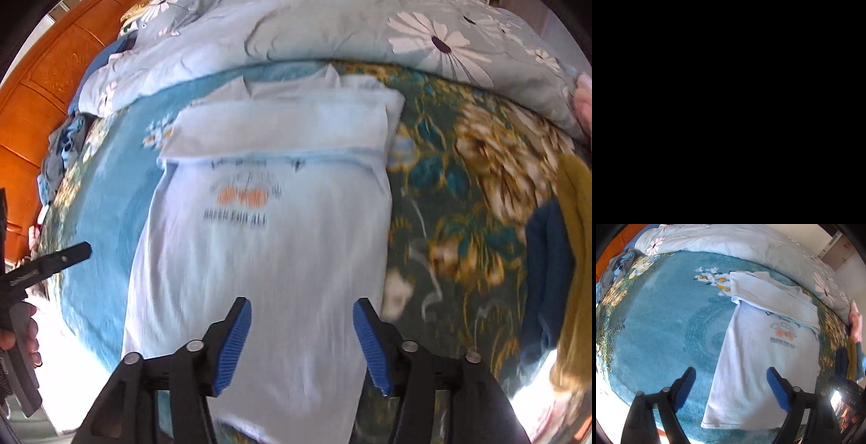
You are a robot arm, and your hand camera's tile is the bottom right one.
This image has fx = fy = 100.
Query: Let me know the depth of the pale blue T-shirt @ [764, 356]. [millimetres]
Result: Roughly 235mm from the viewpoint.
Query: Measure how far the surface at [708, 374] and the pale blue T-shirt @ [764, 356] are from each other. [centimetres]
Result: About 13.7cm apart.
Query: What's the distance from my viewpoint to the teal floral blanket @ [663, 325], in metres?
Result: I'd estimate 0.226m.
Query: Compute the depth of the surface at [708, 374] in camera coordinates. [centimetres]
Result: I'd estimate 21.5cm.
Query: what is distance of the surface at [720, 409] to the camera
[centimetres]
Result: I'd estimate 19.2cm.
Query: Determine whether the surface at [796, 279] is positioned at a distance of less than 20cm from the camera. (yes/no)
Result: no
